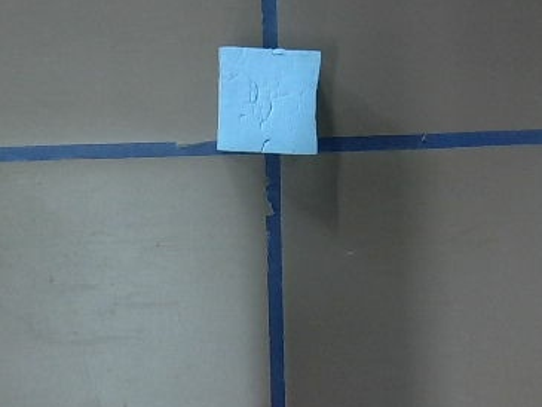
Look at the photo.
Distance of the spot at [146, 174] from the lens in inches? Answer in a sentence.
In this image, the depth of the spot at [146, 174] is roughly 18.0 inches.
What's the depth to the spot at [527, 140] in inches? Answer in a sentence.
Measured from the camera, the spot at [527, 140] is 18.2 inches away.
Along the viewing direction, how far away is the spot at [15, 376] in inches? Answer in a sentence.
In this image, the depth of the spot at [15, 376] is roughly 18.4 inches.
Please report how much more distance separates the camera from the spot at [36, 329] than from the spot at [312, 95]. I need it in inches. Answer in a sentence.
From the camera, the spot at [36, 329] is more distant than the spot at [312, 95] by 2.7 inches.
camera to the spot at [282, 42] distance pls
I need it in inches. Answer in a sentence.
The estimated depth of the spot at [282, 42] from the camera is 17.7 inches.
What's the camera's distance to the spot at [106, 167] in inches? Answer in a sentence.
The spot at [106, 167] appears at a camera distance of 17.9 inches.
